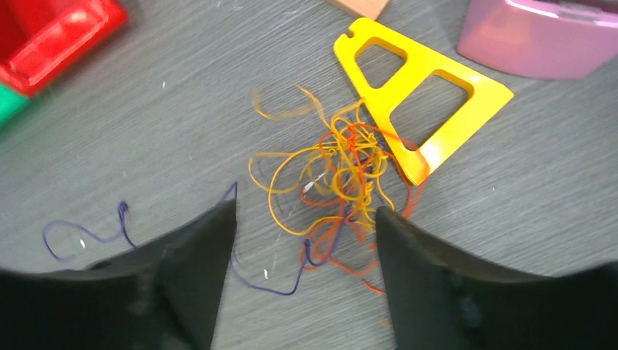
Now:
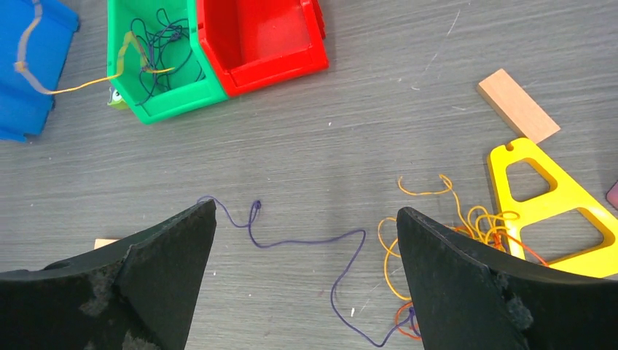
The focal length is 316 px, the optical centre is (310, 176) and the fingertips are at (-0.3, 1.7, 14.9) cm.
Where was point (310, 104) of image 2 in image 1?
[135, 69]
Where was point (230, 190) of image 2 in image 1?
[88, 203]
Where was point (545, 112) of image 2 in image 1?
out of view
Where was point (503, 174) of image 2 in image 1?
[354, 65]
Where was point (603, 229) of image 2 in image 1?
[463, 84]
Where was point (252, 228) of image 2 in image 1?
[129, 233]
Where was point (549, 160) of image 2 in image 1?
[394, 33]
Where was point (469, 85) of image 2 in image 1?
out of view
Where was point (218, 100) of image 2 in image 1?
[19, 107]
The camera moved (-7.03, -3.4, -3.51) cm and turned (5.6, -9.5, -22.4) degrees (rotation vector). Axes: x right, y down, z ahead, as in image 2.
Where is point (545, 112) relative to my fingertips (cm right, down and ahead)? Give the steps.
Match in image 1: out of view, so can't triangulate
Depth ≈ 27.5 cm
Right of the camera ≈ 20.7 cm
Down from the camera ≈ -5.6 cm
Offset = (right, down, depth) - fingertips = (20.7, -5.6, 27.5) - (-0.3, 1.7, 14.9) = (21.0, -7.3, 12.6) cm
Between the fingers? no
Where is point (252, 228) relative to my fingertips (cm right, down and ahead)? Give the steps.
Match in image 1: (129, 233)
Lens distortion: small
Corrected for the turn = (129, 233) rotated by (-5.6, 9.5, 22.4) degrees = (178, 200)
Shift in x = 178 - 252 = -74 px
Pixels from centre = 178 - 310 = -132 px
Depth = (focal length × move right - pixels from centre × move ahead) / shift = (316 × (-7.03) - (-132) × (-3.51)) / (-74) = (-2221.48 - 463.32) / (-74) = -2684.8 / (-74) = 36.3 cm
Right of the camera = (x - centre x) × depth / focal length = (252 - 310) × 36.3 / 316 = -6.7 cm
Down from the camera = (y - centre y) × depth / focal length = (228 - 176) × 36.3 / 316 = 6.0 cm
Offset = (right, down, depth) - fingertips = (-6.7, 6.0, 36.3) - (-0.3, 1.7, 14.9) = (-6.4, 4.3, 21.4) cm
Between the fingers? no
